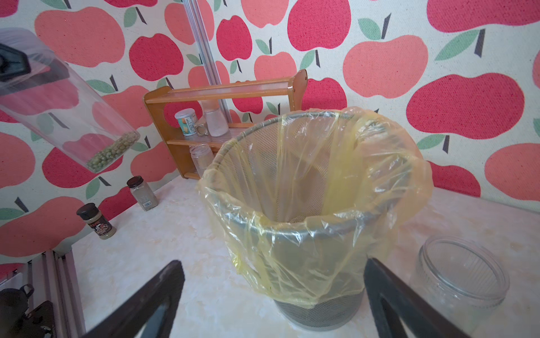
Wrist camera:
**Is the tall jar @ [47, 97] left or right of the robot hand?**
That's left.

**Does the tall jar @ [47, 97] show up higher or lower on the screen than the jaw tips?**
In the picture, the tall jar @ [47, 97] appears higher than the jaw tips.

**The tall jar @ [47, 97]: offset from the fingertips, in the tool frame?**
The gripper should go 208 mm to the left, 60 mm up and 116 mm forward.

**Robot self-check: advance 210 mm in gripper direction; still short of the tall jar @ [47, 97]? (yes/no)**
No

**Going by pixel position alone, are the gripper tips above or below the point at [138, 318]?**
The gripper tips appear above the point at [138, 318] in the photo.

